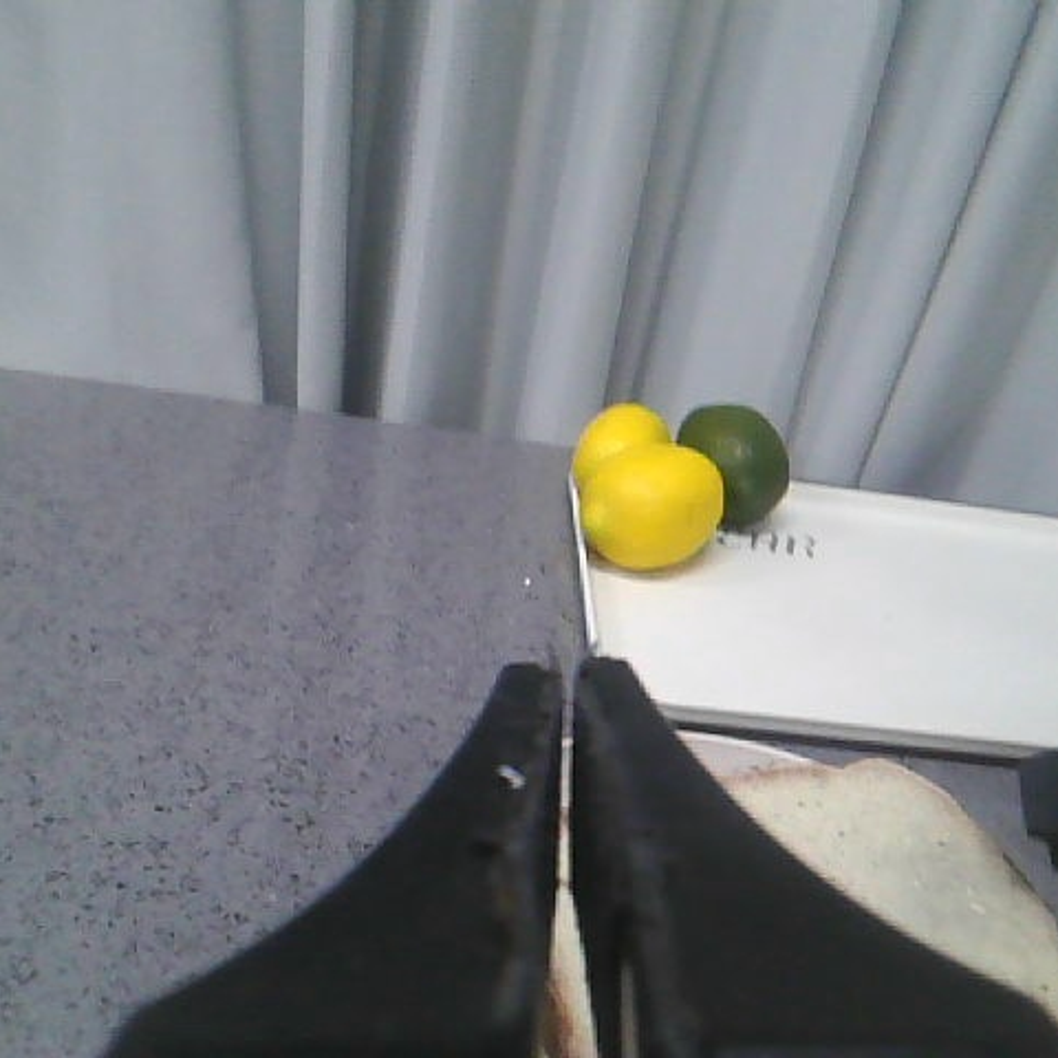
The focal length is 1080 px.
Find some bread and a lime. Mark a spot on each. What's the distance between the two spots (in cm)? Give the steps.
Bread: pixel (893, 847), depth ≈ 29.8 cm
Lime: pixel (737, 461), depth ≈ 59.9 cm
Difference across the image ≈ 11.1 cm
Depth difference = 59.9 - 29.8 = 30.1 cm
Total distance = √(difference across the image² + depth difference²) = √(11.1² + 30.1²) = 32.1 cm
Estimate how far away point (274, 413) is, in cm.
69.5
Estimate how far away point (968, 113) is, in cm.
65.3
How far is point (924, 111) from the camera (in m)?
0.660
